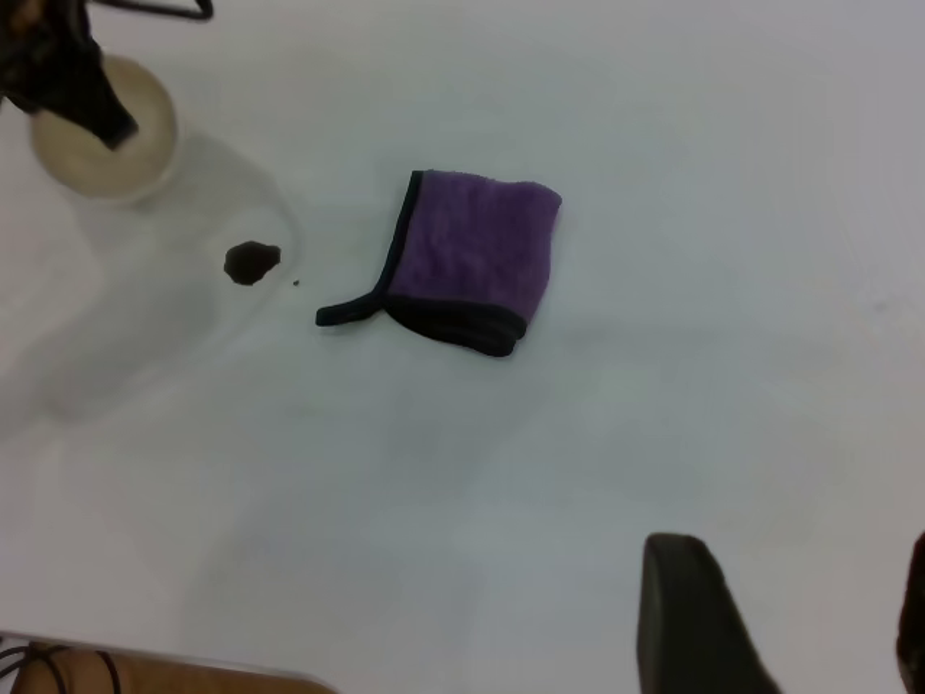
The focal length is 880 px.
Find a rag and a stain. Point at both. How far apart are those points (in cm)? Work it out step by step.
Rag: pixel (470, 262), depth ≈ 57.7 cm
Stain: pixel (253, 262), depth ≈ 61.2 cm
Difference across the image ≈ 15.0 cm
Depth difference = 61.2 − 57.7 = 3.5 cm
Total distance = √(difference across the image² + depth difference²) = √(15.0² + 3.5²) = 15.4 cm
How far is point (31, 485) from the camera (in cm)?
53.6
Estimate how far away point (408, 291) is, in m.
0.575
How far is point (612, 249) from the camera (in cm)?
59.6
